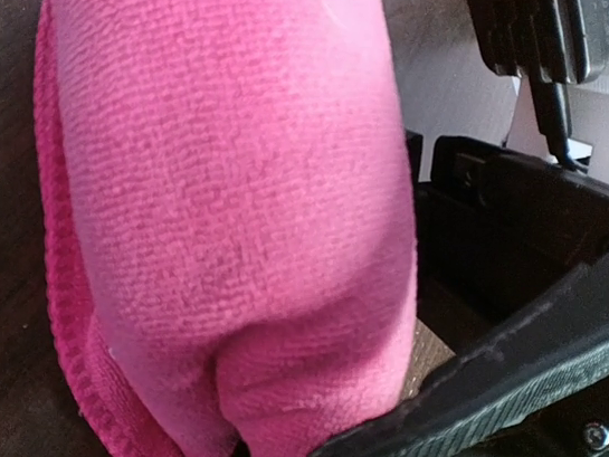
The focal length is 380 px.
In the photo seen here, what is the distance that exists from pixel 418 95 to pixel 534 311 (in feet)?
0.604

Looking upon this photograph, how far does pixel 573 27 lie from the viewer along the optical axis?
0.063m

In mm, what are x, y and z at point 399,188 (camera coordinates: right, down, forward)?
(16, -7, 61)

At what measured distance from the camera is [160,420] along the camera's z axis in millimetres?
70

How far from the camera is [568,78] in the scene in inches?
2.77

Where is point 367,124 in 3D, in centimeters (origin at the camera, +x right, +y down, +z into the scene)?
(1.0, -1.6, 5.6)

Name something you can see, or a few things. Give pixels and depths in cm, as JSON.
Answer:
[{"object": "cloth", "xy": [234, 202], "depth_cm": 5.2}]

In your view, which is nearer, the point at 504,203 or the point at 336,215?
the point at 336,215

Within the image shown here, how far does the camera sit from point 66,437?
0.073m

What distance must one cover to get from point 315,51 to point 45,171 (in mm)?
62

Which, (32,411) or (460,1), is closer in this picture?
(32,411)

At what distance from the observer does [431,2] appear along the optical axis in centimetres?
23.6

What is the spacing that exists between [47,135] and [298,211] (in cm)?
5.9

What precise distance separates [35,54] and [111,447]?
9.5 cm

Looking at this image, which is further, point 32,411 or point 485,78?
point 485,78

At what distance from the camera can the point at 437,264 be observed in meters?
0.129

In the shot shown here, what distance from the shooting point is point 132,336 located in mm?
57

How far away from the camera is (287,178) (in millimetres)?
52
